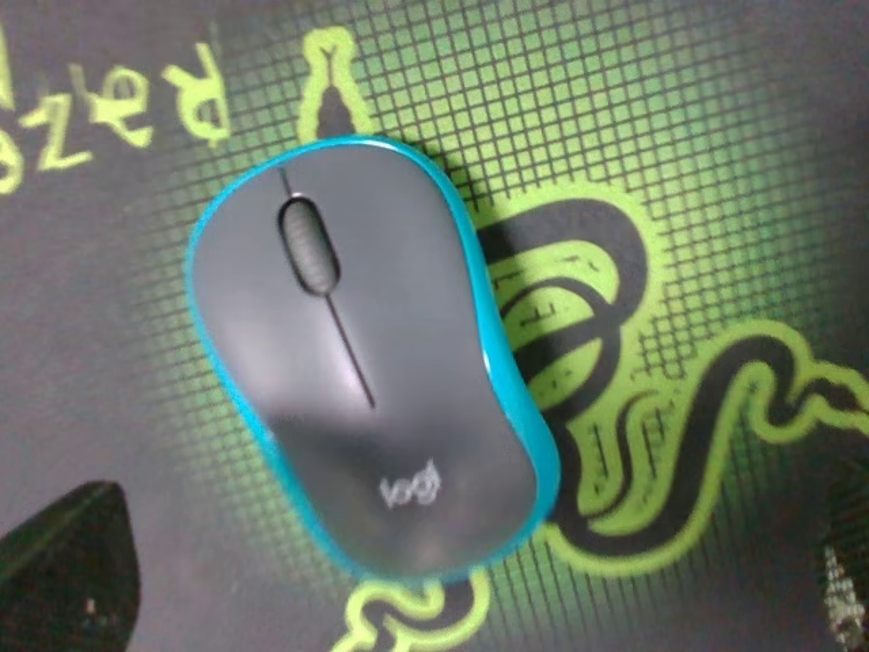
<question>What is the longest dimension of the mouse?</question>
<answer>8.1 cm.</answer>
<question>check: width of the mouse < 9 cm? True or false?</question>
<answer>True.</answer>
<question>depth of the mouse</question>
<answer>14.0 cm.</answer>
